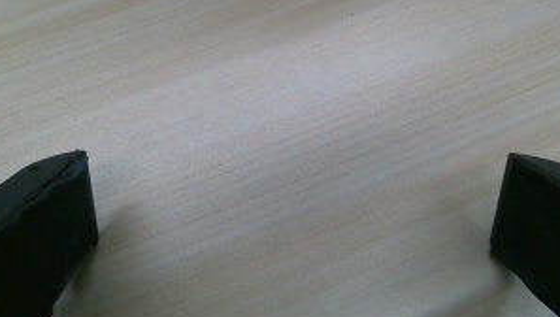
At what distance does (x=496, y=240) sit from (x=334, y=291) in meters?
0.040

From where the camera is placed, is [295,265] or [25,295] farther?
[295,265]

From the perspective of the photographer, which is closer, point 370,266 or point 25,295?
point 25,295

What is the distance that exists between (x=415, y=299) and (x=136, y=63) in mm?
97

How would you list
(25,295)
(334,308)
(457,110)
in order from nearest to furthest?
(25,295)
(334,308)
(457,110)

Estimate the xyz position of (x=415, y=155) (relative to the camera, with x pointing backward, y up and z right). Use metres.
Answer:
(-0.111, 0.001, 0.036)

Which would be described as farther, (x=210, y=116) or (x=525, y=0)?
(x=525, y=0)

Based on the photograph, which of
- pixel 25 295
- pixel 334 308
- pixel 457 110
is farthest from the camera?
pixel 457 110

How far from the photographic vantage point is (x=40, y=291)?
0.067 metres

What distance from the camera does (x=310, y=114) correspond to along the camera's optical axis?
11.4 centimetres

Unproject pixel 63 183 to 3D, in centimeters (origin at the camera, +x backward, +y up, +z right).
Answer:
(-7.2, -0.5, -4.0)

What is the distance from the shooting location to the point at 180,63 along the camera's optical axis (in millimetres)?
119

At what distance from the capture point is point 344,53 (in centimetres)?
12.3

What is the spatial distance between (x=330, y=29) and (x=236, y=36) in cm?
2.9

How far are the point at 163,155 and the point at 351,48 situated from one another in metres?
0.064

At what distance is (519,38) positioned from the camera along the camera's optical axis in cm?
12.9

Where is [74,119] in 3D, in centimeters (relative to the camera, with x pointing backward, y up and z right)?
(-11.0, 1.1, -5.7)

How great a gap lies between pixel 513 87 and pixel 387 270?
6.7 centimetres

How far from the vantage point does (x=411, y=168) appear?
0.357 ft

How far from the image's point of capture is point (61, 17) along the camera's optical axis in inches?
4.87

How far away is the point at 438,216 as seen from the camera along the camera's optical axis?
4.10 inches

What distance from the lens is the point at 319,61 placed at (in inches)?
4.79
